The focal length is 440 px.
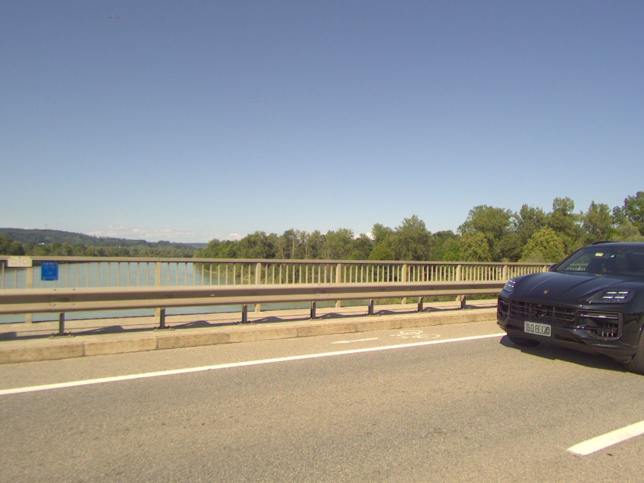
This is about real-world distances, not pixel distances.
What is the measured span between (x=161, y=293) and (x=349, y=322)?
3.20 m

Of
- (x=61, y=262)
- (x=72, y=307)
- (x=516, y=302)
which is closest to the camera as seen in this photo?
(x=72, y=307)

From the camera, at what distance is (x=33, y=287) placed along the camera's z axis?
5.48 meters

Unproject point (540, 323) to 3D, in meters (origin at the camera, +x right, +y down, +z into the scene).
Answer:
(3.07, 1.11, 6.17)

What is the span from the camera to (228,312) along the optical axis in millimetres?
8041

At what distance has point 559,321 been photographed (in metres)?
5.85

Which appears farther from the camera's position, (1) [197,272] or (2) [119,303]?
(1) [197,272]

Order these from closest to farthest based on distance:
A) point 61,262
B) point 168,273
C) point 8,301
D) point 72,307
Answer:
point 8,301
point 72,307
point 61,262
point 168,273

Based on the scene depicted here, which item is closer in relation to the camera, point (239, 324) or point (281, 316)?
point (239, 324)

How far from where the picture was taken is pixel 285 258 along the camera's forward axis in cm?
889

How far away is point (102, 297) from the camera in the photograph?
592cm

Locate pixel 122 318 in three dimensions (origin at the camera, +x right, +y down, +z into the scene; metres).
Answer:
(-3.26, 1.21, 7.06)

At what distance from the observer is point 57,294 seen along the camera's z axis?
5.68m

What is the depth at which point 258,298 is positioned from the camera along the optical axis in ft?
23.1

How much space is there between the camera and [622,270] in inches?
307

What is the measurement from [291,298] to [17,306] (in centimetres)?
384

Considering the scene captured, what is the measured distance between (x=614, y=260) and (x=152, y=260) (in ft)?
26.2

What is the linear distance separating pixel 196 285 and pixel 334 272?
3697mm

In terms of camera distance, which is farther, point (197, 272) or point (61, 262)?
point (197, 272)

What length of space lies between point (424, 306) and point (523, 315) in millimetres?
3523

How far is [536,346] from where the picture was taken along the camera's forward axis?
652 centimetres

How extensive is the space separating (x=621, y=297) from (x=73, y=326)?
24.5ft

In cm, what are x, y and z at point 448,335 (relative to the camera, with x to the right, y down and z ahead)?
(213, 153, 736)
